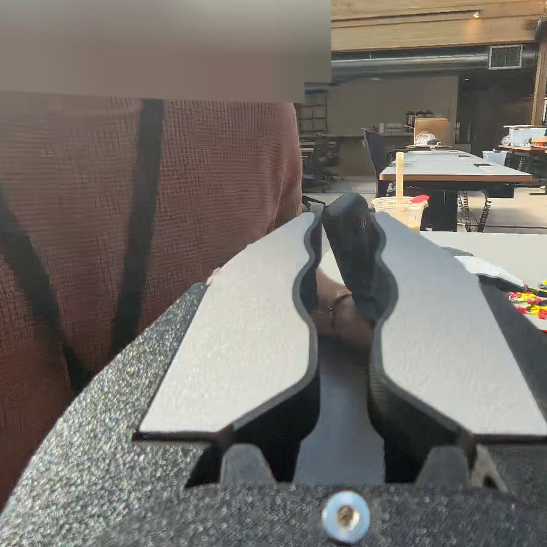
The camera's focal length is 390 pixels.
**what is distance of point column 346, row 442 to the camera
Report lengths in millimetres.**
317 millimeters from the camera.

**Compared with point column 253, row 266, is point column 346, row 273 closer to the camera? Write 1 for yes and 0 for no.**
0

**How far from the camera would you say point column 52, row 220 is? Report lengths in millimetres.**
Point column 52, row 220 sits about 261 millimeters away.

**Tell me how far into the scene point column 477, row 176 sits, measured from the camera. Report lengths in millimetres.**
Roughly 1792 millimeters.

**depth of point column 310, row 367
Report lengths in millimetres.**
Somewhere near 74 millimeters.

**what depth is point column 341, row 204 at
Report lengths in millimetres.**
327 millimeters from the camera.

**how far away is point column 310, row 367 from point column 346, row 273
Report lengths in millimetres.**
Best guess: 303 millimeters.

